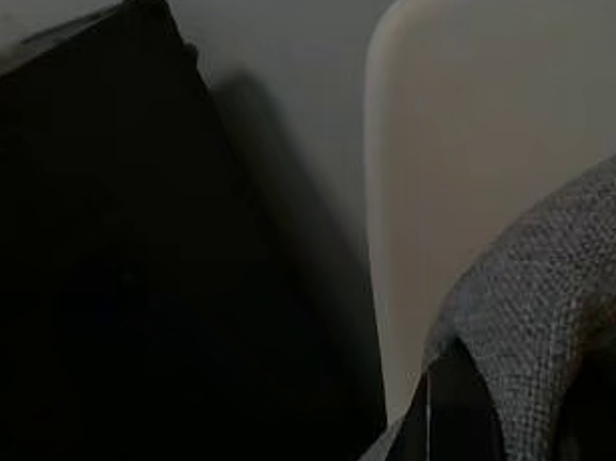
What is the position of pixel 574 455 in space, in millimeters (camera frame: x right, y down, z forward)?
(25, 21, 73)

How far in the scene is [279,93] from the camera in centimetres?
88.9

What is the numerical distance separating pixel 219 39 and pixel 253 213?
187mm

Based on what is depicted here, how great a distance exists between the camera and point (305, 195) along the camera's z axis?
3.086ft

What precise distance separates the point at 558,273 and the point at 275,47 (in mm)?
807

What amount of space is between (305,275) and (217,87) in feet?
0.787

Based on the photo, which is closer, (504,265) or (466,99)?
(504,265)

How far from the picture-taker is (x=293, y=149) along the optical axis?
3.008ft

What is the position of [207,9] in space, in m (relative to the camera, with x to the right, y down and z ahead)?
(-0.101, -0.230, 0.869)

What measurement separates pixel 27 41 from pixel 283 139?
268 mm

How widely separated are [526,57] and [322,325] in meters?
0.491

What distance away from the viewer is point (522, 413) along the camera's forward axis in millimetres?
77

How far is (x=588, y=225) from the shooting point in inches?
3.39

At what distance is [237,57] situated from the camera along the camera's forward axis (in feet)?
2.905

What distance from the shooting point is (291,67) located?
869 mm

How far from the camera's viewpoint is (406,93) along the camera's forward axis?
561 millimetres

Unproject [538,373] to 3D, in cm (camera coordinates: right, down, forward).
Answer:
(2.3, 1.4, 7.8)

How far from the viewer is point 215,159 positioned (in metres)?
0.863

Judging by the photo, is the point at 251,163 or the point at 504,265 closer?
the point at 504,265

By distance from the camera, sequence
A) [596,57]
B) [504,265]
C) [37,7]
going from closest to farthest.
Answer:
[504,265], [596,57], [37,7]

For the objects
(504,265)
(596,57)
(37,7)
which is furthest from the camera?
(37,7)

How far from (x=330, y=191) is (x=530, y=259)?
843mm

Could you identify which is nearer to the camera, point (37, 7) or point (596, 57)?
point (596, 57)
